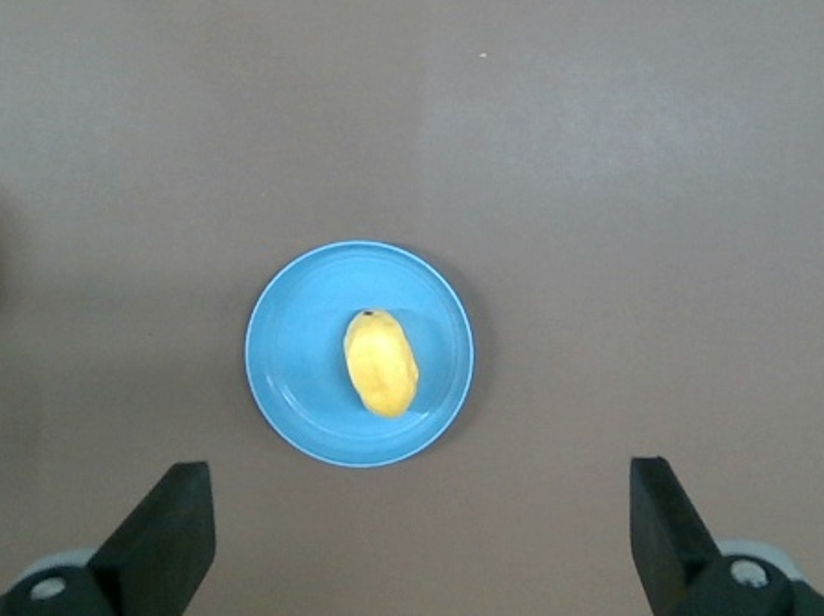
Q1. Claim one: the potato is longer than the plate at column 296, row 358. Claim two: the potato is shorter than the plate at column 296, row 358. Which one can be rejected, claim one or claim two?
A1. claim one

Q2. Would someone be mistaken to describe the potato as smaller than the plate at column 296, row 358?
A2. no

